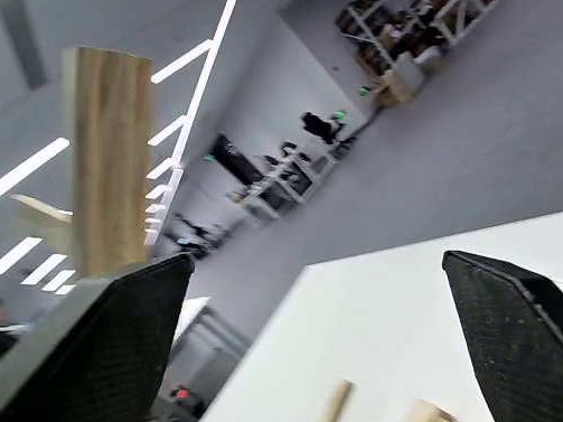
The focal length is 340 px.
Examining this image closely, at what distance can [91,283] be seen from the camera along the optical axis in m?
0.063

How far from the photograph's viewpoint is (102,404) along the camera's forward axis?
64mm

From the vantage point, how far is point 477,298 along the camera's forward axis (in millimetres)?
73

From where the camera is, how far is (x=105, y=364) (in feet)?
0.211

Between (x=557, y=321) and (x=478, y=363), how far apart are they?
0.029 meters

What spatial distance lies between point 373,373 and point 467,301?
1.338ft

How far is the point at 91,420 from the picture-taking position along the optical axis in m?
0.061

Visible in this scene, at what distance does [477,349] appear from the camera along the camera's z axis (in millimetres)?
74

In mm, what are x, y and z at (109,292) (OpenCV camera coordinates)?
(-31, 15, 63)

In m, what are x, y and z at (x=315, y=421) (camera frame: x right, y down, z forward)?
(0.046, 0.292, 0.444)

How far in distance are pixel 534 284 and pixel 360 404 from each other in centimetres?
42.2

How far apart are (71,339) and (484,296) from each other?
7.9cm

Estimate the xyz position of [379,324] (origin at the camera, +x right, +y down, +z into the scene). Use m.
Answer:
(0.151, 0.173, 0.495)

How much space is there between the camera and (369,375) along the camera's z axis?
429 millimetres

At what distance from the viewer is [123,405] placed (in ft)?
0.225

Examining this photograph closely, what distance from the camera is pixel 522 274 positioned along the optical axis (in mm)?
60

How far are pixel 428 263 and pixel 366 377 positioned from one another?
0.200m
